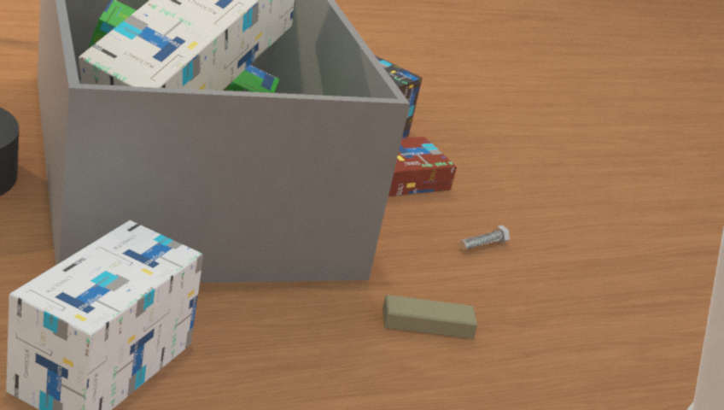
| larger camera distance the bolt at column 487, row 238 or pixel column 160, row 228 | the bolt at column 487, row 238 |
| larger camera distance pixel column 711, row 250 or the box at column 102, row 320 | pixel column 711, row 250 |
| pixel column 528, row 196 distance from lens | 44 in |
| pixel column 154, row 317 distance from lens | 28 in |
